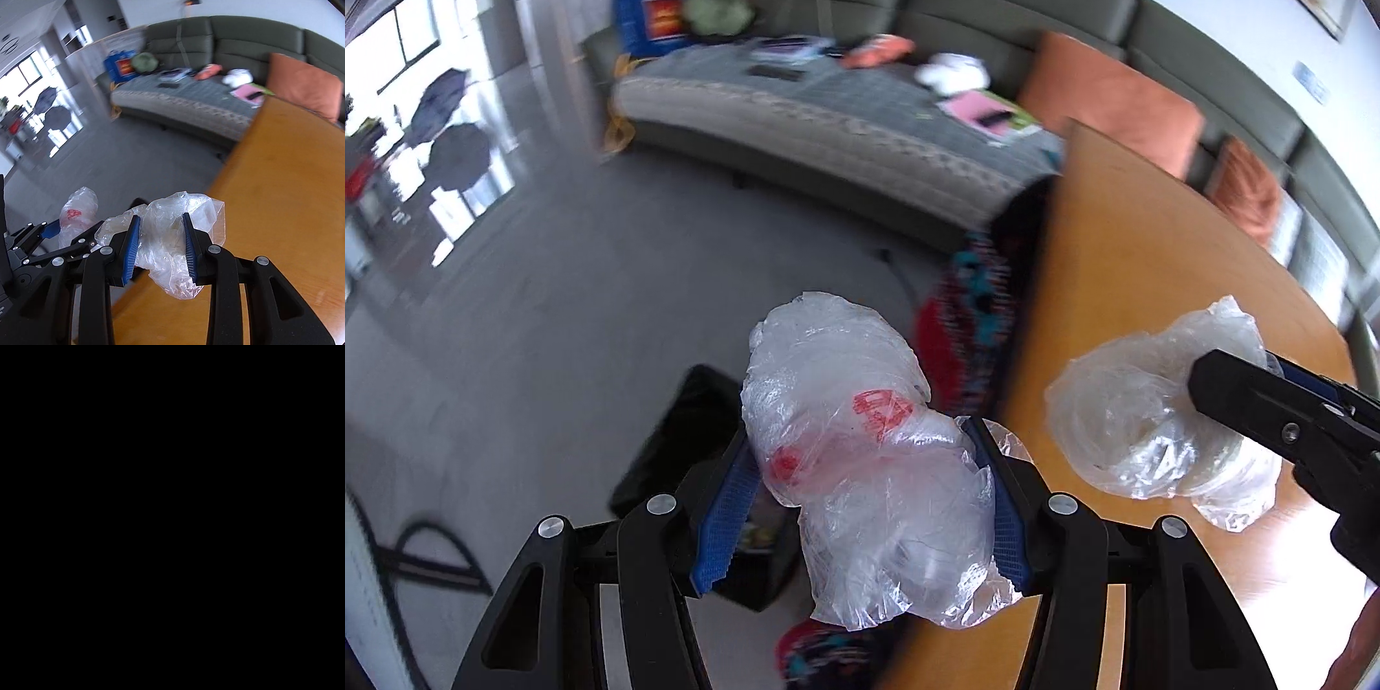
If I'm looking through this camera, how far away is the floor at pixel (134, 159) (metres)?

Its depth is about 1.323 meters.

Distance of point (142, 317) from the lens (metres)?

That's 0.154 meters.

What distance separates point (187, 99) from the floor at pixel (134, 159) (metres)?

That's roughly 0.656 meters.

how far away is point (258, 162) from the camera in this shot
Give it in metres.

Approximately 0.271 meters.

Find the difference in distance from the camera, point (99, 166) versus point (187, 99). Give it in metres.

Close to 0.440 meters.

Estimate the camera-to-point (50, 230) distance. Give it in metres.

About 0.145 meters.

